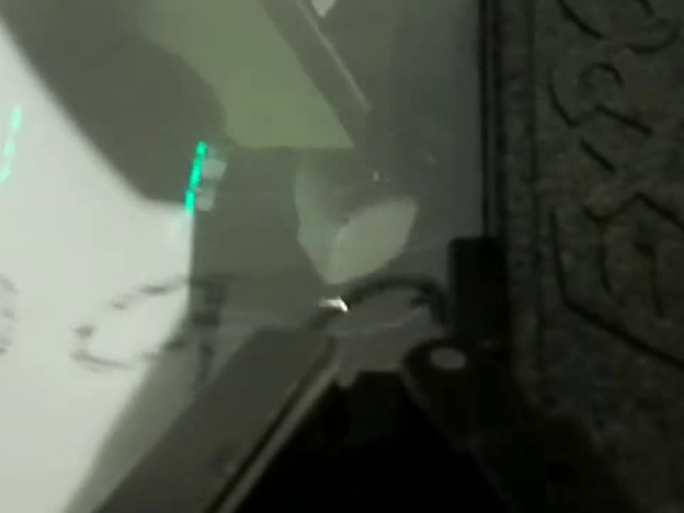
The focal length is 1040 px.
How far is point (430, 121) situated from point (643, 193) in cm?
5.7

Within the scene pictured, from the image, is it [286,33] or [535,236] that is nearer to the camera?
[535,236]

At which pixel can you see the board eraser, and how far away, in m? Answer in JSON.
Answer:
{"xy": [647, 108], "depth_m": 0.154}

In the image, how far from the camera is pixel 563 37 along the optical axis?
159mm

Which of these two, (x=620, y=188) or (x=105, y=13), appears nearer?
(x=620, y=188)

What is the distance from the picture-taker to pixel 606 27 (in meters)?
0.159

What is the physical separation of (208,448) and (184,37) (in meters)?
0.112

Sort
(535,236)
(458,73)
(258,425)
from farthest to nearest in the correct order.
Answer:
(458,73)
(535,236)
(258,425)

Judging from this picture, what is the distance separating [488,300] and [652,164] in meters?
0.034

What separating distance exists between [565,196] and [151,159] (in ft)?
0.269

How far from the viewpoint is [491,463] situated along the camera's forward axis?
3.78 inches

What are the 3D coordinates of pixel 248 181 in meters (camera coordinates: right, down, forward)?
(-0.017, -0.014, 0.195)

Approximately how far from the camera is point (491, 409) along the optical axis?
0.353ft

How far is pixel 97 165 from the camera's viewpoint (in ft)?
0.643

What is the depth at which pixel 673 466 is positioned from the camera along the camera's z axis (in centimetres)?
13.6

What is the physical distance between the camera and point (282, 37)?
0.658ft

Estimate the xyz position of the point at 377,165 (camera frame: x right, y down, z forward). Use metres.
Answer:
(0.007, -0.017, 0.195)

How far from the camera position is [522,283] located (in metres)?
0.145
